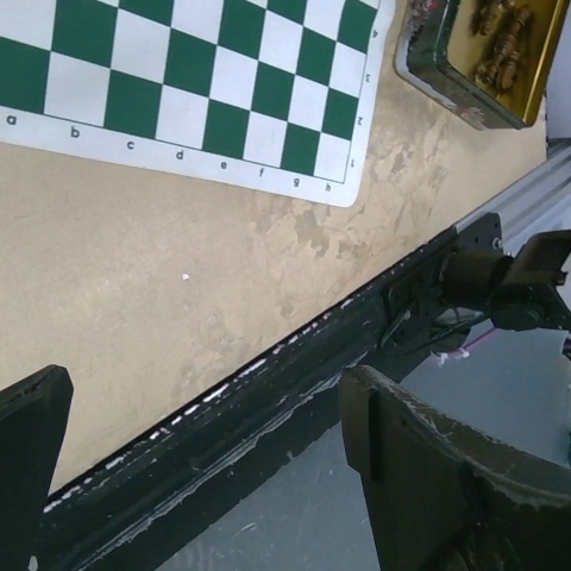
What lateral correction lines the TCP up with the board at [211, 89], in inches? 0.5 to the left
I need the approach-axis distance from the fingertips to the board at [211, 89]. Use inches. 10.7
